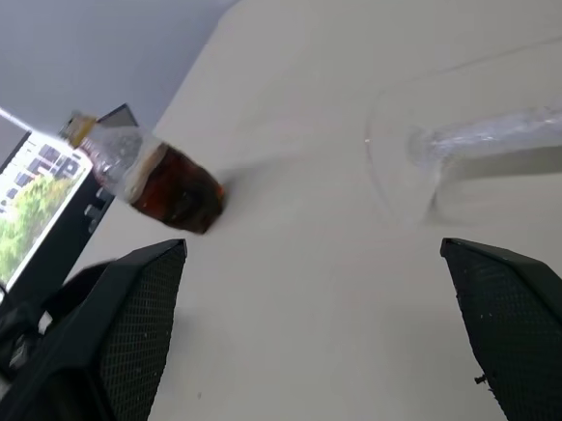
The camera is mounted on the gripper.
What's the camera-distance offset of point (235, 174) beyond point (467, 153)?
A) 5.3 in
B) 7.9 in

B

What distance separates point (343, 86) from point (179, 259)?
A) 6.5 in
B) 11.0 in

B

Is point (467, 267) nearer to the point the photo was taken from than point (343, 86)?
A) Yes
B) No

A

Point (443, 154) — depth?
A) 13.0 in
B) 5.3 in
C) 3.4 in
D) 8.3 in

D

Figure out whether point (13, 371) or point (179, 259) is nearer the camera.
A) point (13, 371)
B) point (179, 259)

B

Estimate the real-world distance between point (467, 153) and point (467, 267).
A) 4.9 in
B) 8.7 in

A

